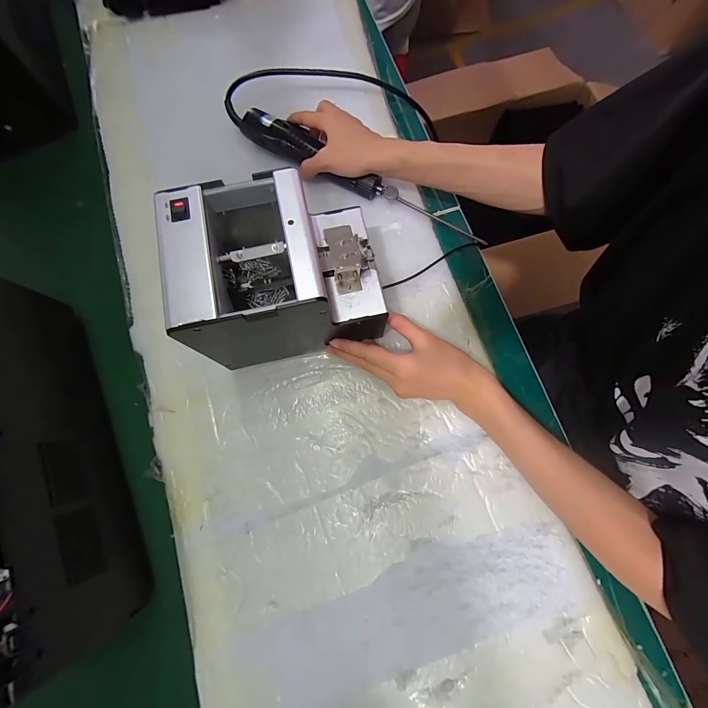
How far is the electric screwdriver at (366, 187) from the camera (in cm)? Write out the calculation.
Opposite edges: (241, 122), (486, 242)
Real size across the view ≈ 35.2 cm
Apparent size = √((486 - 241)² + (242 - 122)²) = 273 px
Focal length ≈ 330 px
Distance = focal length × real size / apparent size = 330 × 35.2 / 273 = 42.5 cm
